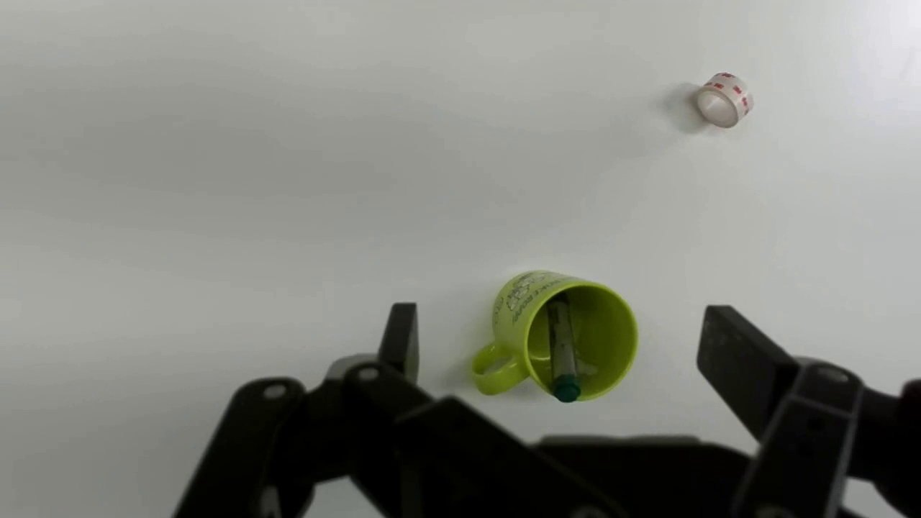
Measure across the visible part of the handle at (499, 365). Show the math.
Physical size ≈ 3.7 cm
Endpoints: (474, 382), (516, 355)
Apparent size = √((516 - 474)² + (382 - 355)²) = 50 px
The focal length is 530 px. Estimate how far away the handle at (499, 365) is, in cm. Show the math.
Depth = focal length × physical size / apparent size = 530 × 3.7 / 50 = 39.2 cm
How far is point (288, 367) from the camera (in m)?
0.426
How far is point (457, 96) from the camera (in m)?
0.434
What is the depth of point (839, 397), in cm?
10.7
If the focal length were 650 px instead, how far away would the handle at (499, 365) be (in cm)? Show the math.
Depth = focal length × physical size / apparent size = 650 × 3.7 / 50 = 48.1 cm
